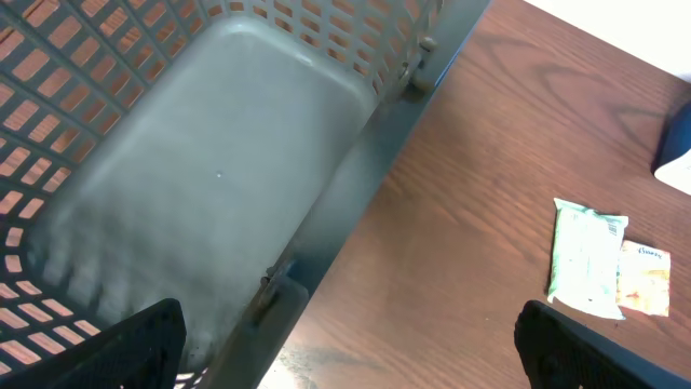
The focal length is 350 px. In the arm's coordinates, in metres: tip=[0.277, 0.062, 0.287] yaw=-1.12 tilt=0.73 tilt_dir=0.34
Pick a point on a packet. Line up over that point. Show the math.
Packet: at (588, 233)
Spot straight below the gripper: (317, 298)
Gap right in the picture ≈ 0.327 m
Gap up in the picture ≈ 0.079 m
Picture right, in the arm's axes = (cos(yaw), sin(yaw)) = (cos(-1.12), sin(-1.12)) = (0.436, -0.900)
Picture up, in the arm's axes = (-sin(yaw), cos(yaw)) = (0.900, 0.436)
Move = gap right · picture right + gap up · picture up = 0.327 · (0.436, -0.900) + 0.079 · (0.900, 0.436) = (0.214, -0.260) m
Goal = tip + move = (0.277, 0.062) + (0.214, -0.260) = (0.491, -0.198) m
Length of the move = √(0.214² + (-0.260)²) = 0.337 m
Lined up to begin with (within 0.02 m)? 0.337 ≥ 0.02, so no
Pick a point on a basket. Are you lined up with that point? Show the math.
Basket: at (168, 222)
Spot straight below the gripper: (317, 298)
Gap right in the picture ≈ -0.168 m
Gap up in the picture ≈ 0.079 m
Picture right, in the arm's axes = (cos(yaw), sin(yaw)) = (cos(-1.12), sin(-1.12)) = (0.436, -0.900)
Picture up, in the arm's axes = (-sin(yaw), cos(yaw)) = (0.900, 0.436)
Move = gap right · picture right + gap up · picture up = -0.168 · (0.436, -0.900) + 0.079 · (0.900, 0.436) = (-0.002, 0.186) m
Goal = tip + move = (0.277, 0.062) + (-0.002, 0.186) = (0.275, 0.248) m
Length of the move = √((-0.002)² + 0.186²) = 0.186 m
Lined up (within 0.02 m)? 0.186 ≥ 0.02, so no
